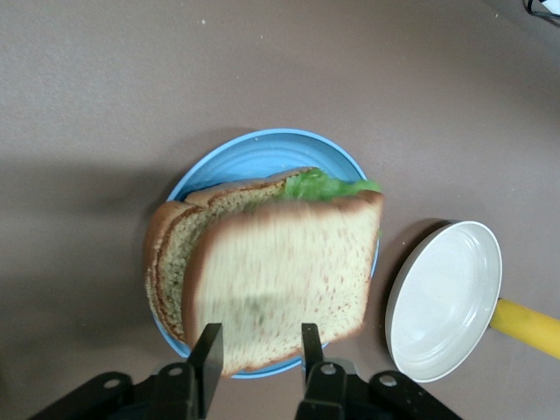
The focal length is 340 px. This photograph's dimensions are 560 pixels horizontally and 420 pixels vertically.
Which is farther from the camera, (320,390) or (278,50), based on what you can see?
(278,50)

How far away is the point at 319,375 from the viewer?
113mm

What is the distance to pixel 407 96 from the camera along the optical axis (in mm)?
327

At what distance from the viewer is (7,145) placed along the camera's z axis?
0.186m

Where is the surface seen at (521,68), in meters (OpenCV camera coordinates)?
(0.294, -0.178, 0.413)

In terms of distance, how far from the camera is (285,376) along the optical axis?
1.055 ft

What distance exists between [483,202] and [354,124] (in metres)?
0.238

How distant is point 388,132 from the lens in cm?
32.4

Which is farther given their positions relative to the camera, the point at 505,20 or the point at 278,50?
the point at 505,20

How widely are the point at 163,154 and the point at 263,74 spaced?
0.095 metres

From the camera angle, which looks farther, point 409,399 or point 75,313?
point 75,313

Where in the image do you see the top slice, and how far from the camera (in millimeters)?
(280, 276), 214 millimeters

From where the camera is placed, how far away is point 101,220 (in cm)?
21.7

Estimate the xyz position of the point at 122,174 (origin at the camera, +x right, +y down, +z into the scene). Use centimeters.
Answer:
(-10.3, -2.5, 21.8)

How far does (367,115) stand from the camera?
0.308 m

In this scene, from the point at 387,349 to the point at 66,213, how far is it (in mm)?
351

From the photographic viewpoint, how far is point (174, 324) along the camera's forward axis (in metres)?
0.211

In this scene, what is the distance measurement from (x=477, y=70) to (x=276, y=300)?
342 millimetres
